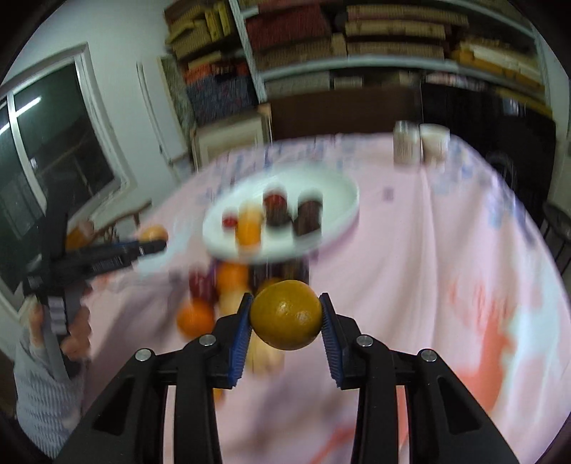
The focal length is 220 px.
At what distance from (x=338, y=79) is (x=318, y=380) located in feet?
4.41

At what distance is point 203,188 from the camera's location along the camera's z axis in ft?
1.81

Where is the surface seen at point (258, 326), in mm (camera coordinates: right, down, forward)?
(-13, 39, 98)

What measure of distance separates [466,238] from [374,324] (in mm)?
181

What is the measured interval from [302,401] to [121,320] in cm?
29.9

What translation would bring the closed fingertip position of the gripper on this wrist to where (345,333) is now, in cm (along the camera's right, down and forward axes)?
(2.3, 0.0, -4.6)

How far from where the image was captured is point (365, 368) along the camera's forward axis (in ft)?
0.20

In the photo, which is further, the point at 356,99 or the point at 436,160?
the point at 356,99

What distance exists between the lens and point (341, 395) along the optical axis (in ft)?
0.49

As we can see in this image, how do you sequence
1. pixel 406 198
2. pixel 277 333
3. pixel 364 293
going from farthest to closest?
pixel 406 198
pixel 364 293
pixel 277 333

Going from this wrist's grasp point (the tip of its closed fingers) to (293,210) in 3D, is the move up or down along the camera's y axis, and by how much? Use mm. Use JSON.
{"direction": "up", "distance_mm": 94}

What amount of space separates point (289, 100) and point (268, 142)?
290 mm

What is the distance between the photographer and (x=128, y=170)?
1.07 meters

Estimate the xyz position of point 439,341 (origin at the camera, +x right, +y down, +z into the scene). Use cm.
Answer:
(14.3, 9.2, 15.5)

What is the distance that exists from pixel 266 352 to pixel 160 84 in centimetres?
171.2

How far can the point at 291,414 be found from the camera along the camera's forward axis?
0.486 feet

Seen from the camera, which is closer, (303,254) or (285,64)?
(303,254)

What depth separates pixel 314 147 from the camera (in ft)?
1.95

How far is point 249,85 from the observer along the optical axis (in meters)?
1.14

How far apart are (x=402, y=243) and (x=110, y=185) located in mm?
1536

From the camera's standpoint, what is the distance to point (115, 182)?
1.05 metres

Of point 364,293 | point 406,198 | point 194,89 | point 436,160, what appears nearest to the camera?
point 364,293

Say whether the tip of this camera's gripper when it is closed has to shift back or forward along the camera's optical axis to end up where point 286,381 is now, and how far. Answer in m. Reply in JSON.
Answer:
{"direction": "forward", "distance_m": 0.046}

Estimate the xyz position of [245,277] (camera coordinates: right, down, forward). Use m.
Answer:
(-0.046, 0.038, 0.241)

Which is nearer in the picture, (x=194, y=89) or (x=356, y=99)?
(x=356, y=99)

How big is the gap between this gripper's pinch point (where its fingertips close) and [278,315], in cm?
3.4

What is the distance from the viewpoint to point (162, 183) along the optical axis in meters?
1.32
